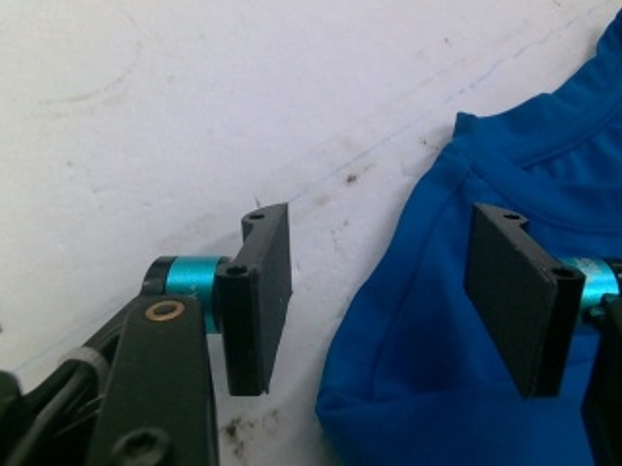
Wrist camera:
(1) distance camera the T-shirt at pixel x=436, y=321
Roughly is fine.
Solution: Relative to the camera, the T-shirt at pixel x=436, y=321 sits at a depth of 11 centimetres.
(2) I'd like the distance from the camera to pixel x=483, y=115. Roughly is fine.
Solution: By my estimate, pixel x=483, y=115 is 15 centimetres from the camera.
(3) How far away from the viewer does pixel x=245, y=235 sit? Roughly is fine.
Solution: Pixel x=245, y=235 is at a depth of 9 centimetres.
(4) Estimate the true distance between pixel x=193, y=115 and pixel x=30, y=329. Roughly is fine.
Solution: Pixel x=30, y=329 lies at a distance from pixel x=193, y=115 of about 7 centimetres.
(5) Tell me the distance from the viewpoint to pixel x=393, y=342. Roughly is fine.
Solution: Pixel x=393, y=342 sits 11 centimetres from the camera.
